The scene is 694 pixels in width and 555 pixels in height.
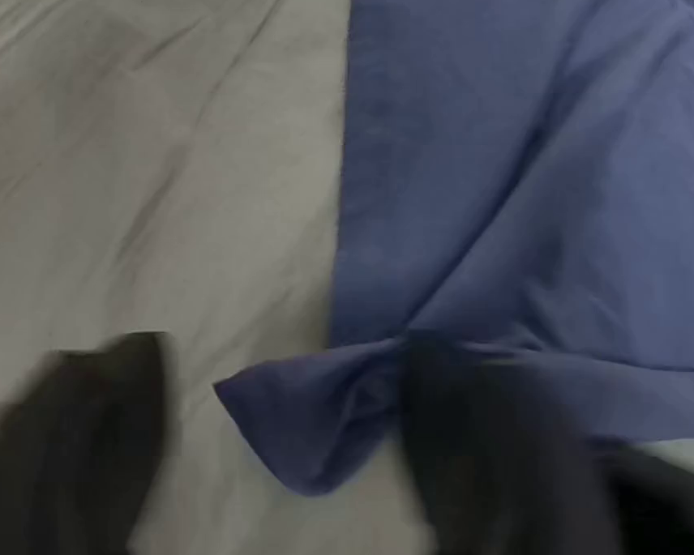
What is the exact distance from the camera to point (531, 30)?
24.3 centimetres

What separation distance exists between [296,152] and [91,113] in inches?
3.43

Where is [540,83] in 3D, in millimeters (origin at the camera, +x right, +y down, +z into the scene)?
(110, -100, 226)

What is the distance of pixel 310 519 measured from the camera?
5.54 inches

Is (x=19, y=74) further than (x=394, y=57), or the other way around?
(x=394, y=57)

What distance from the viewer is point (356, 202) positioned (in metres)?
0.18

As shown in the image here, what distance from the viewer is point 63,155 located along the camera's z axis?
0.15 m

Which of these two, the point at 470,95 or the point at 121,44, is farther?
the point at 470,95

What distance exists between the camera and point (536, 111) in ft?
0.71

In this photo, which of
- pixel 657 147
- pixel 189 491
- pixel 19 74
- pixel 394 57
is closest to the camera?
pixel 189 491

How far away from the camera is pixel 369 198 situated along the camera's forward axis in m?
0.18

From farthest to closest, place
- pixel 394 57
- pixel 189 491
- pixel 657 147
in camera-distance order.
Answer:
pixel 657 147 > pixel 394 57 > pixel 189 491

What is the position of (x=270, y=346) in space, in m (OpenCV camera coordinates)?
(-0.025, 0.023, 0.153)

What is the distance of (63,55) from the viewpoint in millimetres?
162

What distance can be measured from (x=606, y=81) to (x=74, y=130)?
29.2 cm

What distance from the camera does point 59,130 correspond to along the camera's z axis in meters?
0.15

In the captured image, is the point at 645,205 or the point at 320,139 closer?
the point at 320,139

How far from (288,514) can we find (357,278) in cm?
8.4

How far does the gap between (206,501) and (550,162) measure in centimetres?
20.0

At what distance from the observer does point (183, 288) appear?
0.493 ft

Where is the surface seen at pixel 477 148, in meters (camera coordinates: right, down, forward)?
(0.061, -0.056, 0.200)

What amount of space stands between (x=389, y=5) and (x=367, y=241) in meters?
0.14

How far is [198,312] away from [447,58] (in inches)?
6.79
